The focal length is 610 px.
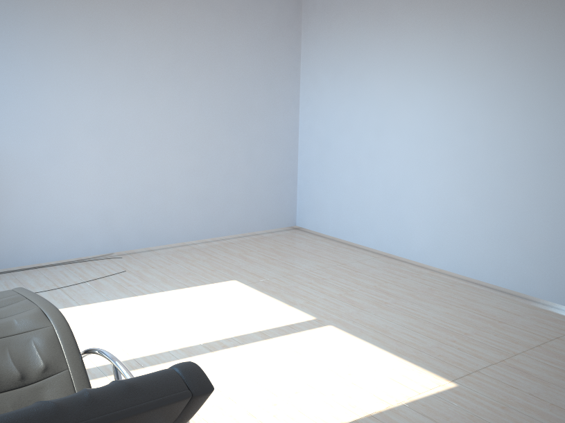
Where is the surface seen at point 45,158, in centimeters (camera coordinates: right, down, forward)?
(-235, -52, 605)

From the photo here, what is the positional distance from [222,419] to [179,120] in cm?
417

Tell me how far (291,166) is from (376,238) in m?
1.60

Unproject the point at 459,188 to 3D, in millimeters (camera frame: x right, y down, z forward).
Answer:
(1732, -222, 6054)

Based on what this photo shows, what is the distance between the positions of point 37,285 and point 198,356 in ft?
7.28

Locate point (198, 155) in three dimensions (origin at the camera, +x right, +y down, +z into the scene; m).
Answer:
(-0.97, -0.65, 7.10)

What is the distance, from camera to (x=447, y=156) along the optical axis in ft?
20.1

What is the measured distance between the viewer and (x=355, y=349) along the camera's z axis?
440 centimetres

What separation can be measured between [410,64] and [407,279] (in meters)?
2.20

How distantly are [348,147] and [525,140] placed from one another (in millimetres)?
2241

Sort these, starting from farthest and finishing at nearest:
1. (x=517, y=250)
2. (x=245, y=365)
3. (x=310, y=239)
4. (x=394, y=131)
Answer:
(x=310, y=239) > (x=394, y=131) > (x=517, y=250) > (x=245, y=365)

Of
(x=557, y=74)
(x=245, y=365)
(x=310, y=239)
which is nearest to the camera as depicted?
(x=245, y=365)

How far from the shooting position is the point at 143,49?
6483mm

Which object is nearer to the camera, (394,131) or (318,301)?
(318,301)

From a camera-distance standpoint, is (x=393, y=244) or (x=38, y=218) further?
(x=393, y=244)

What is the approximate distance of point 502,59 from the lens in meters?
5.56

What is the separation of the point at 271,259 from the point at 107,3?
3123mm

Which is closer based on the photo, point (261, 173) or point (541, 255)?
point (541, 255)

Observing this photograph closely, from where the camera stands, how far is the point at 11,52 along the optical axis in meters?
5.71

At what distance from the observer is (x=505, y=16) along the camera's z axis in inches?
216

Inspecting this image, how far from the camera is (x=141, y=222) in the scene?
268 inches

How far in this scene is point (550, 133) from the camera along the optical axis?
5.27 meters

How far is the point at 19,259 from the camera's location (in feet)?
19.9
